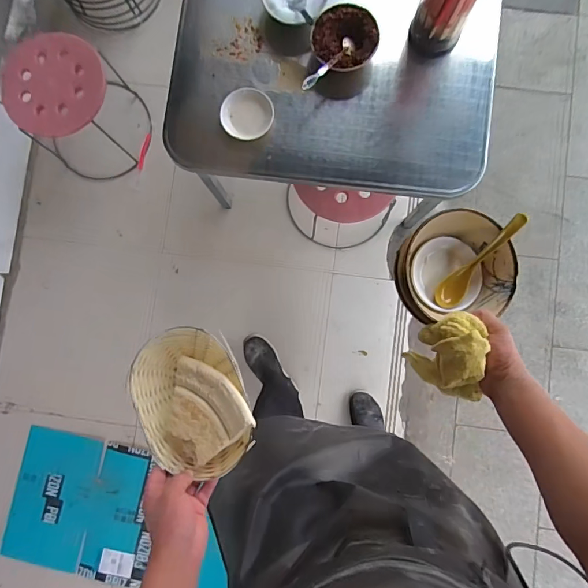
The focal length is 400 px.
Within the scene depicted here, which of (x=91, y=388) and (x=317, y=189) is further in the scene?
(x=91, y=388)

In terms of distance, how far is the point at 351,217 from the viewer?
3.630ft

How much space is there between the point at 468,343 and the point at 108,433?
4.086 feet

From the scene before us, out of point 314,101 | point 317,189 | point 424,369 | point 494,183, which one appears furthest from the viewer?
point 494,183

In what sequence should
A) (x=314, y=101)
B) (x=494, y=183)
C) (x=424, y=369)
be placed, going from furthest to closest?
(x=494, y=183) → (x=314, y=101) → (x=424, y=369)

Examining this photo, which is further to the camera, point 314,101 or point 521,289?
point 521,289

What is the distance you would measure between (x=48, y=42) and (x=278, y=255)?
0.877 meters

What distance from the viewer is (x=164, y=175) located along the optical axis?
1.353 metres

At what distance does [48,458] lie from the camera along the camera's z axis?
52.17 inches

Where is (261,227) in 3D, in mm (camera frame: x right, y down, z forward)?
(-111, -228, 1368)

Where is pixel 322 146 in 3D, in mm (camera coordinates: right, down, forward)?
(59, -311, 835)

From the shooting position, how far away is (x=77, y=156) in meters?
1.345

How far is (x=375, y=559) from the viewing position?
1.272 feet

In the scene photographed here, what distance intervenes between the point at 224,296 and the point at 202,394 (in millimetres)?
850

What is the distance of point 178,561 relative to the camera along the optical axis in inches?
17.52

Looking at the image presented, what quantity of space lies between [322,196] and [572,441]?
82.0 cm

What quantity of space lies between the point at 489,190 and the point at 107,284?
4.408 ft

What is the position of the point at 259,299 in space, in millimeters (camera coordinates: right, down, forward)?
(-123, 19, 1392)

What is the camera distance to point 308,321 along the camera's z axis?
135.5 cm

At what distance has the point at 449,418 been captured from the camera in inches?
52.17

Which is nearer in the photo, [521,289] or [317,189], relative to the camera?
[317,189]

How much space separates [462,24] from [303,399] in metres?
1.077

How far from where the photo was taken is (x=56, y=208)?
1.369m
